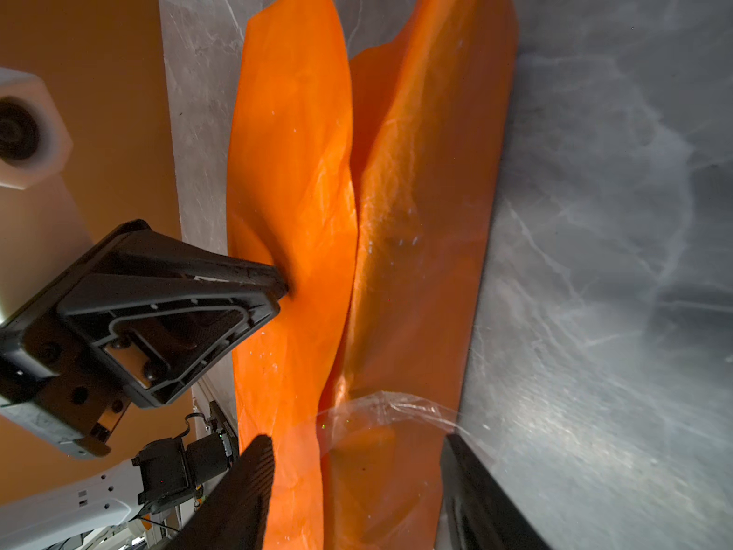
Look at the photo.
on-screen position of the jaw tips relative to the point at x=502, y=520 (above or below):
Above
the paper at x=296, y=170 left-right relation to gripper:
Left
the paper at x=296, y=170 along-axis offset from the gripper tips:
65 millimetres
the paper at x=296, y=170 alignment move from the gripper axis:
Left 25 millimetres, then up 66 millimetres
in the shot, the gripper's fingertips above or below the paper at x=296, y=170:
Below
